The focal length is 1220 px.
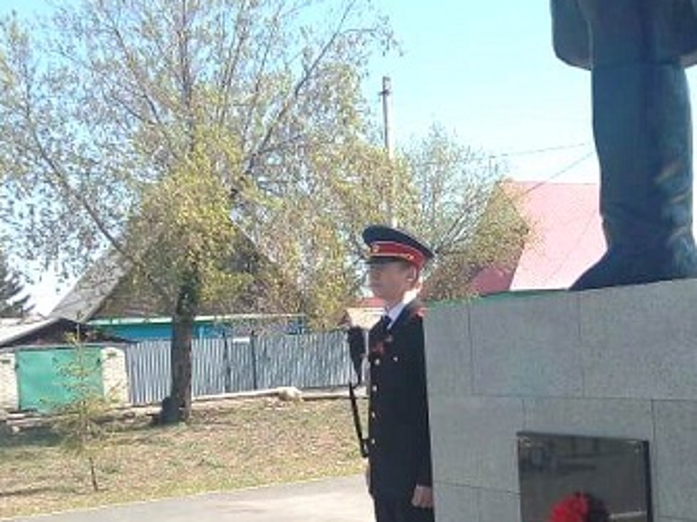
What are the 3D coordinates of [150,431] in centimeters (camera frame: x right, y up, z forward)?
(-328, -286, 2031)

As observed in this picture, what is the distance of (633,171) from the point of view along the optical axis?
11.8 ft

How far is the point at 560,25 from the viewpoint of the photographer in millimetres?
4121

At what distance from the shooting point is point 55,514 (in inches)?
495

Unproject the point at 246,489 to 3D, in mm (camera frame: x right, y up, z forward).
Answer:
(-1150, -2590, 13657)

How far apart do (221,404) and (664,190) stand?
65.7 feet

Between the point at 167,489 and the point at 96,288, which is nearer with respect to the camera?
the point at 167,489

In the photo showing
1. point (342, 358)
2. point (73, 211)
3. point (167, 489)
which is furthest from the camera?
point (342, 358)

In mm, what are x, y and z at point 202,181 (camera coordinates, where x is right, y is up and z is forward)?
(-2310, 1237, 19792)

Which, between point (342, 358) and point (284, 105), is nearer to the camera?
point (284, 105)

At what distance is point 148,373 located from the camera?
29.0 m

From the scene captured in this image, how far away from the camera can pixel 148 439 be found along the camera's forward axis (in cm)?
1934

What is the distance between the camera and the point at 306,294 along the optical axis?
2202cm

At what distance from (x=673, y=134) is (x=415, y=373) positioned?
161 cm

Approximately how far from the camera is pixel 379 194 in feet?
73.0

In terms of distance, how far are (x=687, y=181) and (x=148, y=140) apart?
59.8ft

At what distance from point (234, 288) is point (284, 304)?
2029 millimetres

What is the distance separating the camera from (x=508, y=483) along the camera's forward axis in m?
3.77

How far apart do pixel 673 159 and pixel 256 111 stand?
18.3 meters

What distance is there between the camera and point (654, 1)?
366 cm

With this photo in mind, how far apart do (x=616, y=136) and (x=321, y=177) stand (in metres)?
18.0

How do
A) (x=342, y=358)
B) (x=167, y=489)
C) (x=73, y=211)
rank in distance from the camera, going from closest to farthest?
(x=167, y=489), (x=73, y=211), (x=342, y=358)
